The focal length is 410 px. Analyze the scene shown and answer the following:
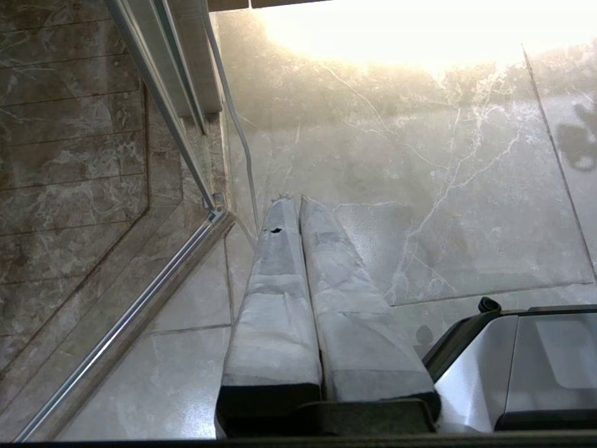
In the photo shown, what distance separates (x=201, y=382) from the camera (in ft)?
1.927

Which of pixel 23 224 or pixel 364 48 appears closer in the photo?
pixel 23 224

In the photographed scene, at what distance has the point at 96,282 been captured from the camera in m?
0.594

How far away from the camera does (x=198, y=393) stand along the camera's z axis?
0.583 metres

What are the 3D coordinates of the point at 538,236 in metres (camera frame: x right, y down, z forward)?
(0.390, 0.022, 0.694)

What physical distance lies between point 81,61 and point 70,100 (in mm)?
77

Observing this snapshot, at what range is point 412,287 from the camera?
0.657m

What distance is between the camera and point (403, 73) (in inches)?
29.96

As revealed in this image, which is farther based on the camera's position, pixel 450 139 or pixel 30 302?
pixel 450 139

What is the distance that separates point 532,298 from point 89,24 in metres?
0.856

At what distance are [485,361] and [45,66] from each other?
805mm

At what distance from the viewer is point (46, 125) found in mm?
657

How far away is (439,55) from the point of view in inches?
30.55

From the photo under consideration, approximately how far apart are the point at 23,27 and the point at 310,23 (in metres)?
0.529

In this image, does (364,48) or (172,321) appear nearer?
(172,321)

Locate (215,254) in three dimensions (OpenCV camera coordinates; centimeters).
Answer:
(-13.6, 5.0, 64.6)

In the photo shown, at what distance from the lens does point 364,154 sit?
28.08 inches
